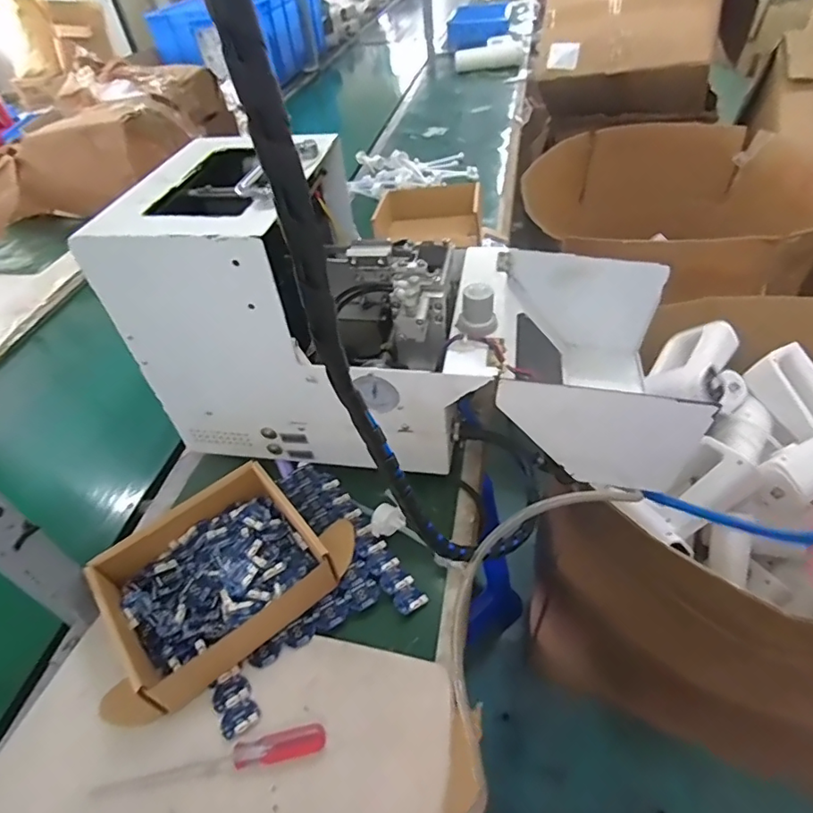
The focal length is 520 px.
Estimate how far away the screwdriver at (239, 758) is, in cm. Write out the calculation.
Edge pixels: (90, 795), (326, 731)
True size across the line of sight ≈ 17.3 cm
Apparent size = sqrt((326 - 90)^2 + (795 - 731)^2) = 245 px
Distance from the camera = focal length * true size / apparent size = 520 * 17.3 / 245 = 36.7 cm
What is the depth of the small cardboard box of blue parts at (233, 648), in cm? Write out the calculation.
Edge pixels: (100, 707), (354, 535)
True size across the line of sight ≈ 27.0 cm
Apparent size = sqrt((354 - 100)^2 + (707 - 535)^2) = 307 px
Distance from the camera = focal length * true size / apparent size = 520 * 27.0 / 307 = 45.7 cm
